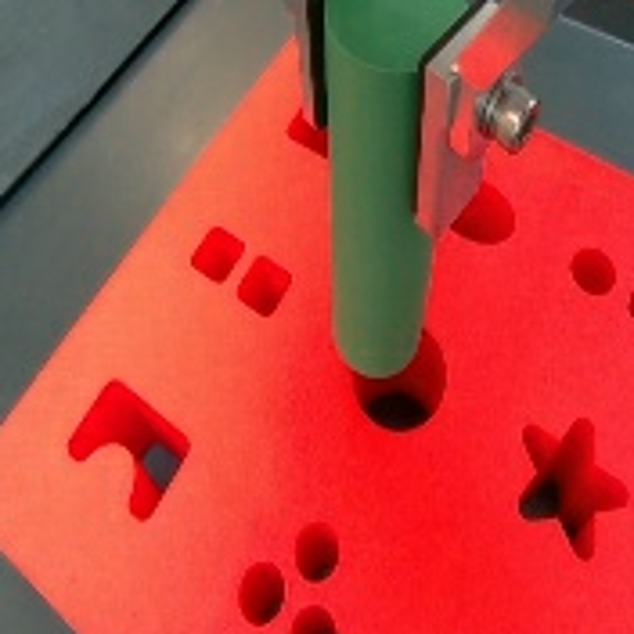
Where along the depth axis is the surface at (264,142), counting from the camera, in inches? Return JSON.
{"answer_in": 10.4}
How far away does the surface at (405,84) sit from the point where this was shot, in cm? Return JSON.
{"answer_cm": 11.3}
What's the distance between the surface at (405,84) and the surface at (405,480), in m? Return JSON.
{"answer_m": 0.115}
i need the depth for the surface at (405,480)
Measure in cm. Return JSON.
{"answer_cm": 19.6}
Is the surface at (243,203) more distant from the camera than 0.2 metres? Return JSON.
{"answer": true}
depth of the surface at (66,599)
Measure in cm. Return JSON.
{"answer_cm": 19.2}
